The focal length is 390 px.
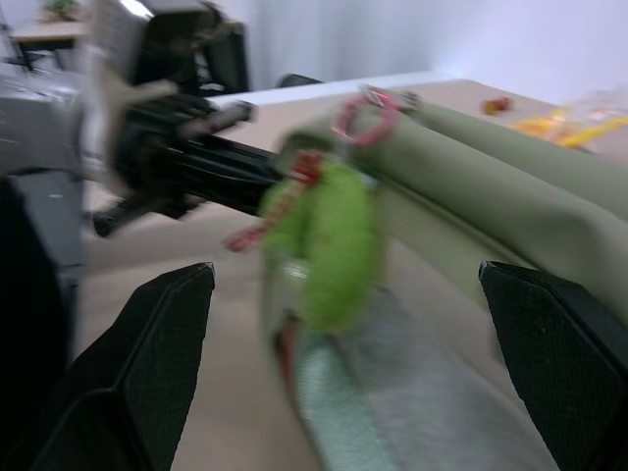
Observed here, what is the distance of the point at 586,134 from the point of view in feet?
1.232

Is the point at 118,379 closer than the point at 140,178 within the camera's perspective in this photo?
Yes

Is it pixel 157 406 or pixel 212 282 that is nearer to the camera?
pixel 157 406

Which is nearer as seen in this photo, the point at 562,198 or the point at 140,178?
the point at 562,198

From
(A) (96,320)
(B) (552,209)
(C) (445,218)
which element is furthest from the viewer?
(A) (96,320)

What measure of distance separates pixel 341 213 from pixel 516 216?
0.045 metres

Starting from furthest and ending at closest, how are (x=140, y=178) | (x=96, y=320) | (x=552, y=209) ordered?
(x=96, y=320), (x=140, y=178), (x=552, y=209)

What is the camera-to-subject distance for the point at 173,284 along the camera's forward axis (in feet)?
0.261

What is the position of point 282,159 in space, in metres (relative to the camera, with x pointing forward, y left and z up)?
(0.163, 0.012, 0.032)

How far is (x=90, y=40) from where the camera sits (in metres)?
0.165

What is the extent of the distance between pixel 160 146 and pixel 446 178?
13.5 centimetres

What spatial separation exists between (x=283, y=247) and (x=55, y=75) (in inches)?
7.04

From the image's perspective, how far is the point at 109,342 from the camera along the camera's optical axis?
0.207ft

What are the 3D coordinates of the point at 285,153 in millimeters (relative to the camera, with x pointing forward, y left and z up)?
(160, 11, 34)

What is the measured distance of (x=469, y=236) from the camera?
0.109m

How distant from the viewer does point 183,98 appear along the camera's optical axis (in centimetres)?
20.0

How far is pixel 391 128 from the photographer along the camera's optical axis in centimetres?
12.3

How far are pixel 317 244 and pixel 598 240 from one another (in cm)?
6.6

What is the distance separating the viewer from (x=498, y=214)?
102 millimetres

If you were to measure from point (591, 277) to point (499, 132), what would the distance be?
0.186ft

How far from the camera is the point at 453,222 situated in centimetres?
11.5

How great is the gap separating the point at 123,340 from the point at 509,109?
75.8 centimetres

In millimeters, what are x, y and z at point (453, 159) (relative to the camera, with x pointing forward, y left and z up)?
(110, -41, 22)
